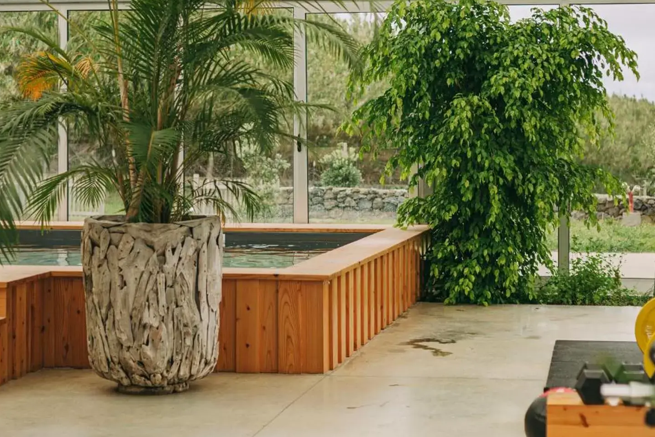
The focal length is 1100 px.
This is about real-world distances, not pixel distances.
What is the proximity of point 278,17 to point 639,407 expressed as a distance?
334 centimetres

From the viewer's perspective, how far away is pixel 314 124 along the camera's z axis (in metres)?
10.8

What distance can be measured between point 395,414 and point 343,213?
543 cm

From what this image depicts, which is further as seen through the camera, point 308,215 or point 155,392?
point 308,215

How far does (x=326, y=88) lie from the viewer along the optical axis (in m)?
10.7

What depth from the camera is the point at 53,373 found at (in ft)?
21.0

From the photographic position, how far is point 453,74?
9017mm

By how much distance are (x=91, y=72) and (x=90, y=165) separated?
0.97 meters

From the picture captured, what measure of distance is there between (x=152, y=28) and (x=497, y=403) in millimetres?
2603

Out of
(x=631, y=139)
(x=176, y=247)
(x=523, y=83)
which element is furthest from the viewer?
(x=631, y=139)

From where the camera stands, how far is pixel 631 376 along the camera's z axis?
253 centimetres

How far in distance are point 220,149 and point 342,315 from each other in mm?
1539

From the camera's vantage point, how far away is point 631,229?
1017cm

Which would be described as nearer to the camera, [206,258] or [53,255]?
[206,258]

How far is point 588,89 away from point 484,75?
88 cm

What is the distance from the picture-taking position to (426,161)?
356 inches

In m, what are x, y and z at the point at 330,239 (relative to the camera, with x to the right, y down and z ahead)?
(0.03, 0.19, 10.39)

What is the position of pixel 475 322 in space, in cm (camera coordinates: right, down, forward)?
(112, 78, 829)

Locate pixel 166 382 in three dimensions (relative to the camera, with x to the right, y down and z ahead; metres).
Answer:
(-0.84, 0.85, 5.75)

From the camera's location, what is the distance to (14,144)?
17.2 ft

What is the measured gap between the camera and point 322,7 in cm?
1054

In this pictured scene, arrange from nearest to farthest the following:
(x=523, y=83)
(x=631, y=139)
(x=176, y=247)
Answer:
(x=176, y=247) → (x=523, y=83) → (x=631, y=139)

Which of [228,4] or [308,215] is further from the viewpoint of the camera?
[308,215]
